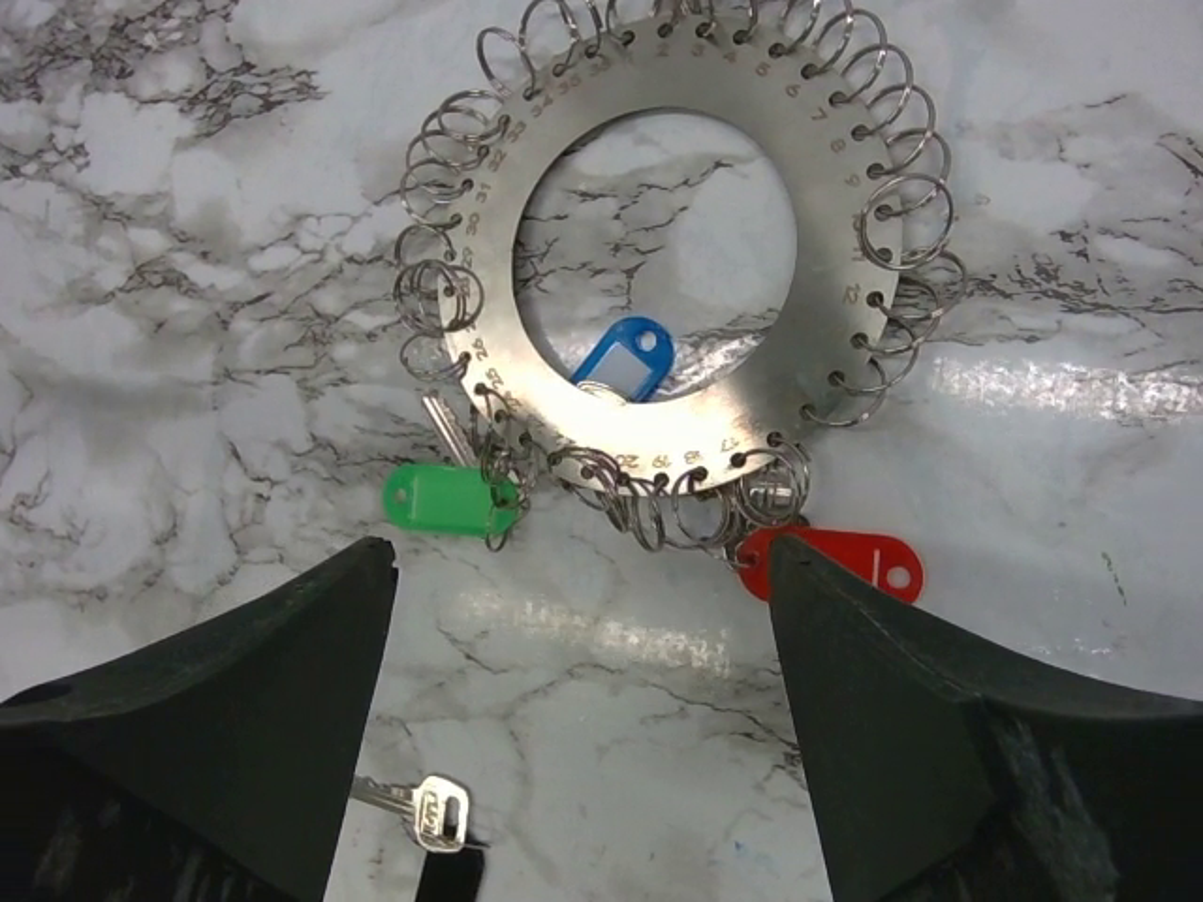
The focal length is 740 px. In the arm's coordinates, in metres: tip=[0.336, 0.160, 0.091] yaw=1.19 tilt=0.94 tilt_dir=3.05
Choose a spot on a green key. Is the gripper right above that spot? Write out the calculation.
Green key: pixel (427, 497)
Spot straight below the gripper: (677, 523)
Offset right in the picture ≈ -0.083 m
Offset up in the picture ≈ 0.008 m
Picture right, in the arm's axes = (cos(yaw), sin(yaw)) = (cos(1.19), sin(1.19)) = (0.372, 0.928)
Picture up, in the arm's axes = (-sin(yaw), cos(yaw)) = (-0.928, 0.372)
Move = offset right × picture right + offset up × picture up = -0.083 × (0.372, 0.928) + 0.008 × (-0.928, 0.372) = (-0.038, -0.074) m
Goal = tip + move = (0.336, 0.160) + (-0.038, -0.074) = (0.298, 0.086) m
Distance to move = √((-0.038)² + (-0.074)²) = 0.083 m
Lined up (within 0.02 m)? 0.083 ≥ 0.02, so no
